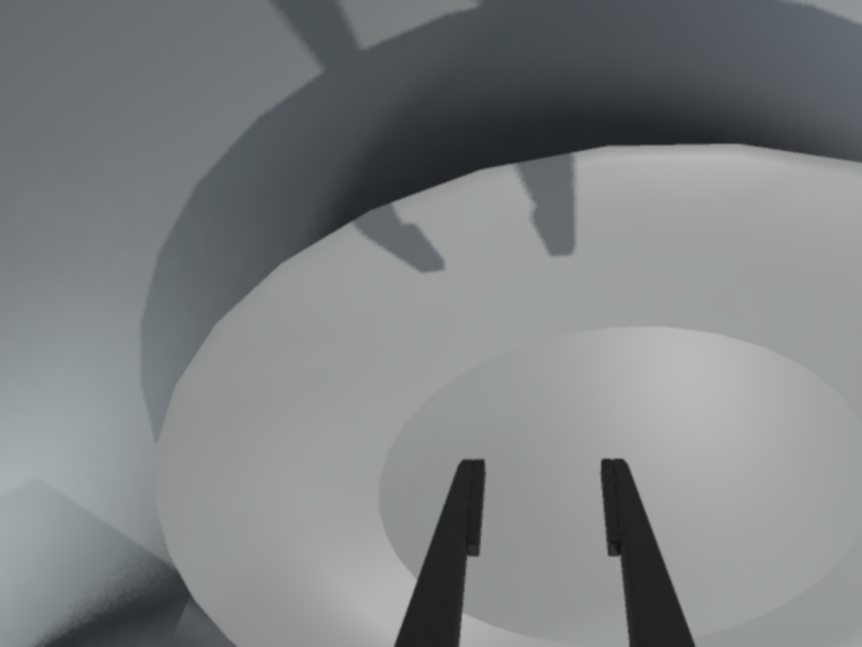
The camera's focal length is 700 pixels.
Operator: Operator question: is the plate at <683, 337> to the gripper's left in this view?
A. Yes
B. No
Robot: B
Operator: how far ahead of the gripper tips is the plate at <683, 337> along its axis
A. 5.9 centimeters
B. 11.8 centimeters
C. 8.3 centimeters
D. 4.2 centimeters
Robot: D
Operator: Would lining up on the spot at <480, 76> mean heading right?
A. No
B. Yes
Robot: A
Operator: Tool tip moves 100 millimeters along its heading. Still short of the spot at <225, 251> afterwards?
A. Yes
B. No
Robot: B
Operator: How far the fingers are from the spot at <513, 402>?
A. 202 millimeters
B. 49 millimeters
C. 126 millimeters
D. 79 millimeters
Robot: B
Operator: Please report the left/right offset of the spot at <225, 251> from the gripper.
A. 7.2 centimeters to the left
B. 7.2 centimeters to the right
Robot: A
